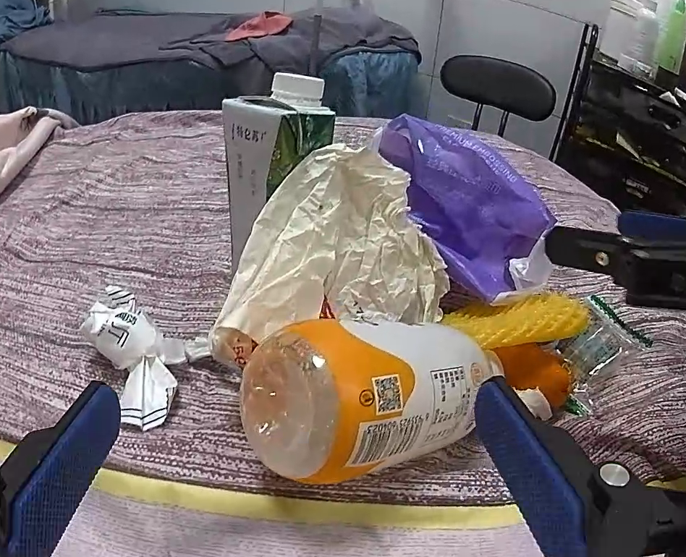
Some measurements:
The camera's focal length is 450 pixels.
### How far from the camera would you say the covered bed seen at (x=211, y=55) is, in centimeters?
76.4 cm.

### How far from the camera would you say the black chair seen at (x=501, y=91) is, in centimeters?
99.3 cm.

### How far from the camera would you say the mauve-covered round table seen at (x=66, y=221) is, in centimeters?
33.9 cm.

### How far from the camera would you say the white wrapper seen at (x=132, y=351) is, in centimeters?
21.0 cm.

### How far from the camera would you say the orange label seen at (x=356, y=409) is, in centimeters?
13.0 cm.

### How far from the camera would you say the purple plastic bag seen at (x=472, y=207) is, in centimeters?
29.1 cm.

